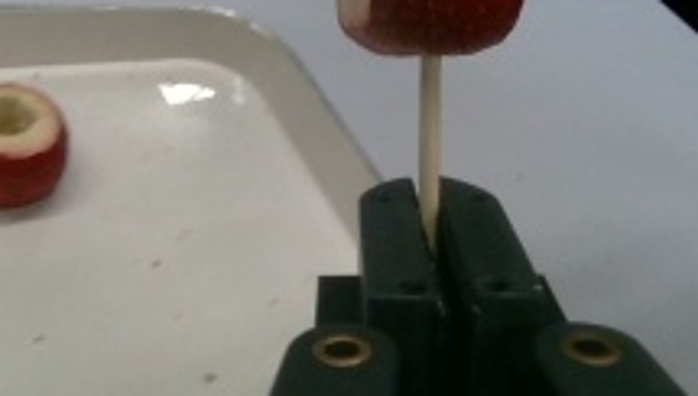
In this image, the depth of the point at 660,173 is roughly 31.5 cm.
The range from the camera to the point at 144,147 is 20.8 cm.
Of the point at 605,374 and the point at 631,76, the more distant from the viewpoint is the point at 631,76.
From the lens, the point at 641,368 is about 6.5 cm away.
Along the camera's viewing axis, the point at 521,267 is 7.9 cm out.
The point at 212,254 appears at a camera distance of 19.2 cm.
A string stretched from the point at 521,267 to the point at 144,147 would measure 15.3 cm.
